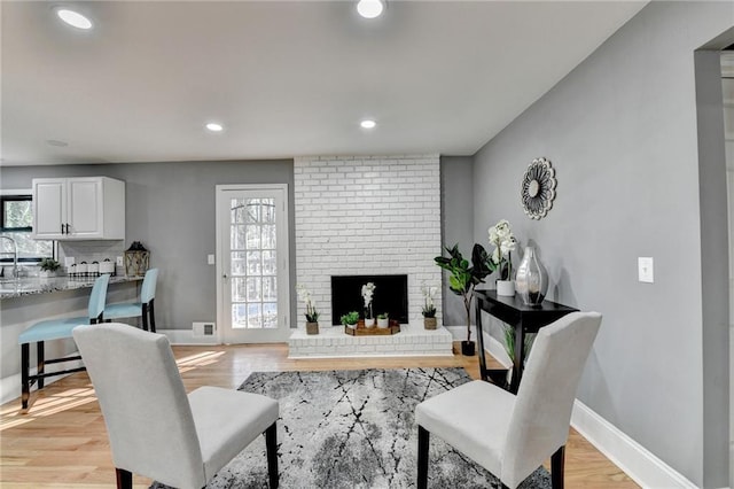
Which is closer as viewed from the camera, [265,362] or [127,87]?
[127,87]

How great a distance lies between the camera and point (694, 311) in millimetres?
1375

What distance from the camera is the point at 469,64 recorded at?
2.03 m

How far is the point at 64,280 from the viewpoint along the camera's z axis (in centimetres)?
343

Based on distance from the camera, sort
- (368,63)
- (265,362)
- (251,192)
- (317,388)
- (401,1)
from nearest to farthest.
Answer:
(401,1)
(368,63)
(317,388)
(265,362)
(251,192)

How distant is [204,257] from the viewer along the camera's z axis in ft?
13.8

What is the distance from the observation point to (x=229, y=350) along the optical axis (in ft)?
13.0

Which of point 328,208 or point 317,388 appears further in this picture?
point 328,208

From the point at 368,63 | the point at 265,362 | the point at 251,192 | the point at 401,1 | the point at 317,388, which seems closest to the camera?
the point at 401,1

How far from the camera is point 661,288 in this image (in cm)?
153

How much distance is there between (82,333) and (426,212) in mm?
3522

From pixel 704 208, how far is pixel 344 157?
3371mm

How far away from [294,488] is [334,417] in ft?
2.27

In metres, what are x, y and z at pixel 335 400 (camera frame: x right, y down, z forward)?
(-0.25, 1.25, 2.60)

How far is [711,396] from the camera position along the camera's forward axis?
4.42 feet

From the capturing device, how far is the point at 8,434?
87.5 inches

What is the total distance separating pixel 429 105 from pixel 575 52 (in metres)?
1.01

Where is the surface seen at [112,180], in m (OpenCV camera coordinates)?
(-3.17, -0.79, 4.03)

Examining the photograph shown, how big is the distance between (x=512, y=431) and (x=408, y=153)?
134 inches

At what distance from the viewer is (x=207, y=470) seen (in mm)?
1207

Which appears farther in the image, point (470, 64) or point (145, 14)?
point (470, 64)

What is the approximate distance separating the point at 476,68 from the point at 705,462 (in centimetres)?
228

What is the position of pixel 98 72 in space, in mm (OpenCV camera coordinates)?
(-1714, -1092, 2055)
